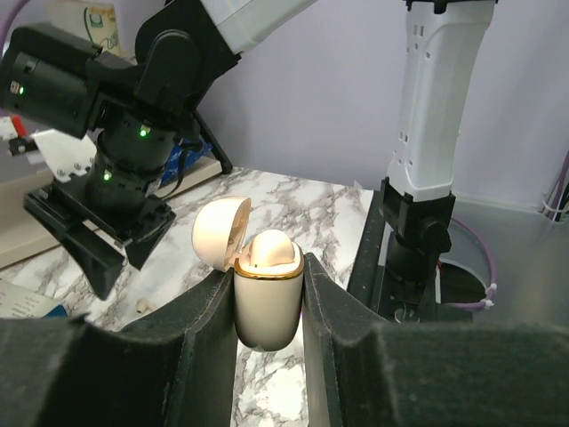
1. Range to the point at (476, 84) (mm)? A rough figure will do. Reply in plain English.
The point at (476, 84) appears at a camera distance of 605 mm.
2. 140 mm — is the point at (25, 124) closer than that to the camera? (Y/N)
N
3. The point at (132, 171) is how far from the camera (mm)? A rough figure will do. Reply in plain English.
The depth of the point at (132, 171) is 296 mm.
